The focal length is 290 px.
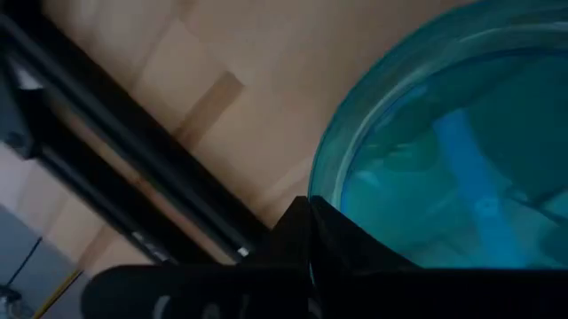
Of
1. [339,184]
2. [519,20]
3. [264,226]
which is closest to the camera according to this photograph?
[519,20]

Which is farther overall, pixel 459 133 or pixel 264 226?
pixel 264 226

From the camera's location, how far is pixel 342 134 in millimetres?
139

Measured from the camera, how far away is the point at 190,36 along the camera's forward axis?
139mm

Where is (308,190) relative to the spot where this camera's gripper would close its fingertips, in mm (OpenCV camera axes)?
(2, -4, 47)

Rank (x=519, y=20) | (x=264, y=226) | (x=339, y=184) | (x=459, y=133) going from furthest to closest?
(x=264, y=226) → (x=339, y=184) → (x=459, y=133) → (x=519, y=20)

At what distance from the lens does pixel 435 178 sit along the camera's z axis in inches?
5.37

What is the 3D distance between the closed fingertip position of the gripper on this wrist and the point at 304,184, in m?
0.050

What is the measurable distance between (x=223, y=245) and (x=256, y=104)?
0.275 feet

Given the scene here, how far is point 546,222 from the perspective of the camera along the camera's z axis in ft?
0.432

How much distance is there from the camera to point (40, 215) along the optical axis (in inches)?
9.27

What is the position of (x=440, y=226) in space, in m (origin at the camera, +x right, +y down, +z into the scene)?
(0.079, 0.033, 0.146)

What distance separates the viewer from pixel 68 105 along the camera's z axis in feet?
0.497

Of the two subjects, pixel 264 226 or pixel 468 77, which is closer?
pixel 468 77

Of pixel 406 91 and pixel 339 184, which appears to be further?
pixel 339 184

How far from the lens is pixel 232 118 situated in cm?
15.2

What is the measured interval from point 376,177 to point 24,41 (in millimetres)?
190

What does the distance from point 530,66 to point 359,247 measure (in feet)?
0.343

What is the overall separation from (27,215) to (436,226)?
12.20 inches

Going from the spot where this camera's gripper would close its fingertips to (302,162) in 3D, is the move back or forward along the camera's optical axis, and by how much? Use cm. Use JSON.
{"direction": "forward", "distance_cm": 4.3}

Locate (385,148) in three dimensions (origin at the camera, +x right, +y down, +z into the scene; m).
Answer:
(0.047, -0.007, 0.137)

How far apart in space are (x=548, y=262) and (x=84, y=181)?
0.849ft

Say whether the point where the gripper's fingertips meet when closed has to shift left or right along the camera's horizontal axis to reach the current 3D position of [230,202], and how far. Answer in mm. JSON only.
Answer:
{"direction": "left", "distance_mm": 43}

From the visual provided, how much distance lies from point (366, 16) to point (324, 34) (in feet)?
0.060

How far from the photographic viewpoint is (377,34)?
0.117m

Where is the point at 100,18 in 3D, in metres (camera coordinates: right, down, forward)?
(-0.096, -0.075, 0.147)

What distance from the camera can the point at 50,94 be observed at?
173 millimetres
